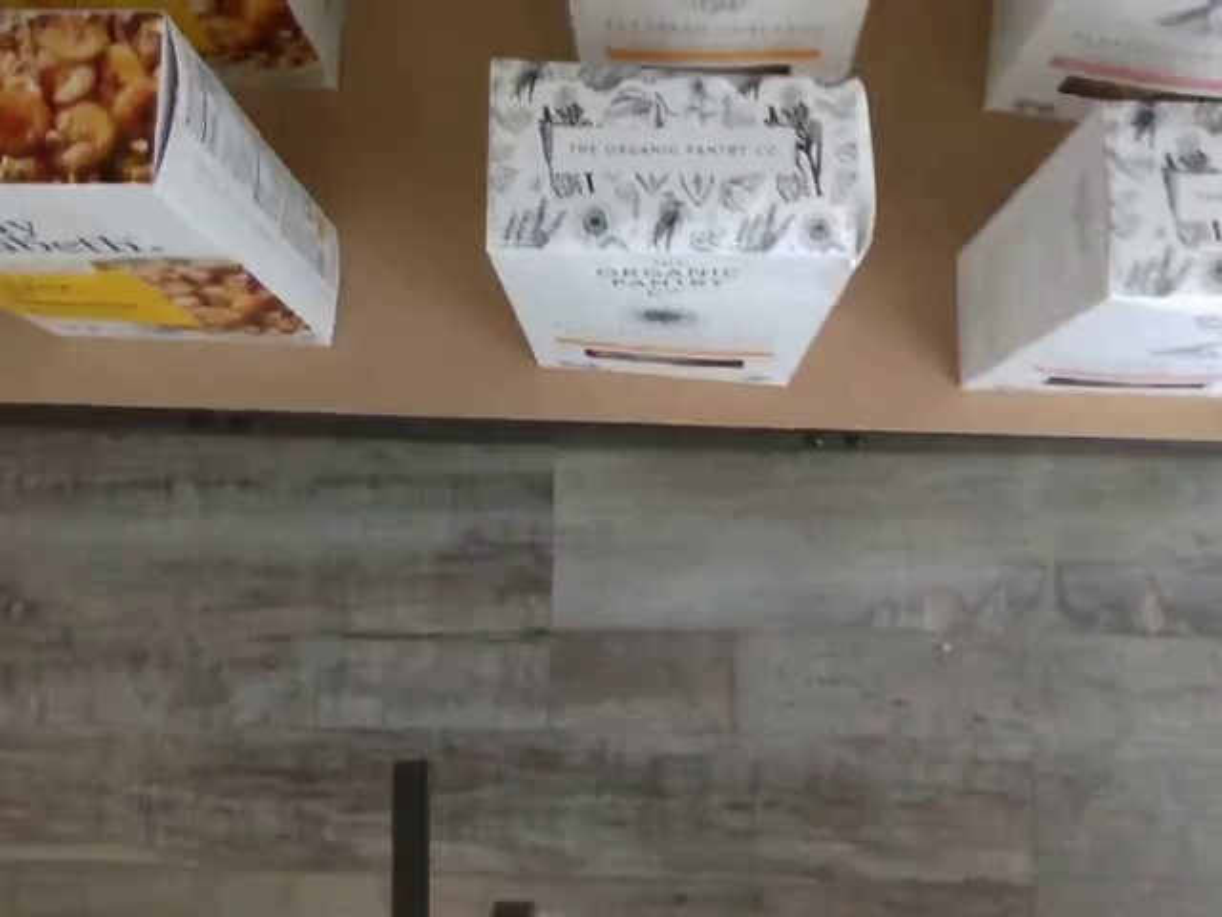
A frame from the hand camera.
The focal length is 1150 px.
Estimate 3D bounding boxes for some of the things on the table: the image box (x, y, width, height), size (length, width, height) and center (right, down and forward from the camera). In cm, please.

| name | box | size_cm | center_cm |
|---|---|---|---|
| white patterned box | [487, 59, 387, 325] | [12.3, 6.4, 19.3] | [2.4, -7.8, 45.7] |

